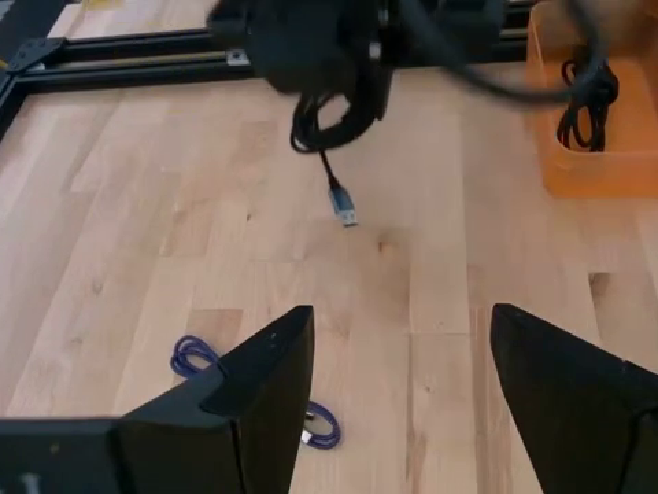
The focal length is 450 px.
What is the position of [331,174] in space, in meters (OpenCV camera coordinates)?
(0.003, -0.068, 0.422)

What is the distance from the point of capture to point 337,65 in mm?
212

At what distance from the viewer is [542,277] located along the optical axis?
0.337 metres

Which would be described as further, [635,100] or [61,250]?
[61,250]

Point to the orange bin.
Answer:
[631,144]

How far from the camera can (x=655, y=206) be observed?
0.346 metres

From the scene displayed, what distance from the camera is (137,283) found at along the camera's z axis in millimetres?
413

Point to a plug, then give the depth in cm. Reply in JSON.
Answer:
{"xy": [346, 213], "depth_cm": 39.9}

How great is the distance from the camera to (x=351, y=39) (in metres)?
0.221

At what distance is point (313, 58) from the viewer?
0.210 meters

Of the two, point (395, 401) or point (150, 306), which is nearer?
point (395, 401)

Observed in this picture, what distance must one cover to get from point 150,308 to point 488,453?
296mm

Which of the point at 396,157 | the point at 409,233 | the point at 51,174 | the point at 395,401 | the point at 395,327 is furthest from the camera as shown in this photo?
the point at 51,174

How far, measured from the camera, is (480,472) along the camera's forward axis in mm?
279

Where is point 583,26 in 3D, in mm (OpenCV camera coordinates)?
(231, -200, 386)

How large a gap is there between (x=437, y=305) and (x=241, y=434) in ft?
0.980

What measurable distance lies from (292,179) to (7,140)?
370 mm

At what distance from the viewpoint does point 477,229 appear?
0.369 metres
